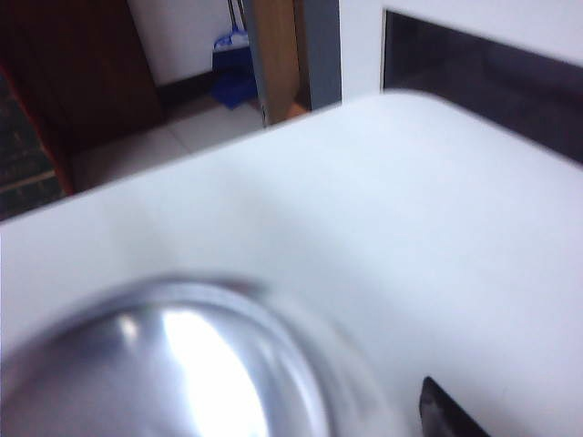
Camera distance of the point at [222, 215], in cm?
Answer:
25.9cm
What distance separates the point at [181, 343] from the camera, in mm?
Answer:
192mm
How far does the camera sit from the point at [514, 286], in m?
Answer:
0.198m
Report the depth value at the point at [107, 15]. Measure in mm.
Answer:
1772mm
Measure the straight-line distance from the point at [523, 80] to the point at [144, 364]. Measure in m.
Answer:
0.319m
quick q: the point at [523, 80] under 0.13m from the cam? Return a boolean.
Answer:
false
